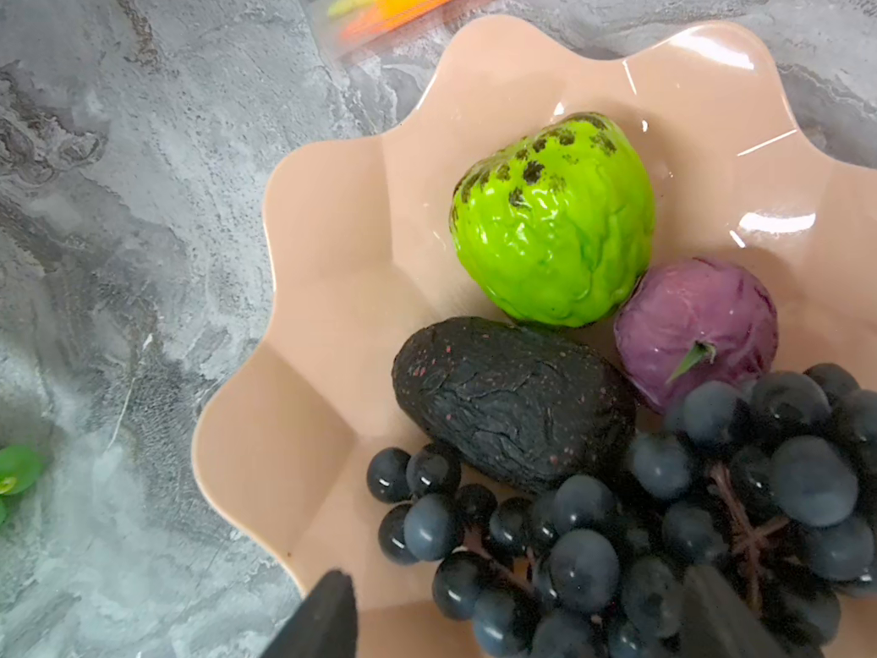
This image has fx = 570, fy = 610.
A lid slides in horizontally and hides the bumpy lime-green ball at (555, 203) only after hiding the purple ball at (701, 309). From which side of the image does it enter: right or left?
right
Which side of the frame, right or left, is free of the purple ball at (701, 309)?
left
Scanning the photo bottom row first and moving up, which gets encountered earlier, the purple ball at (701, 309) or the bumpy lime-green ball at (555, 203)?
the purple ball
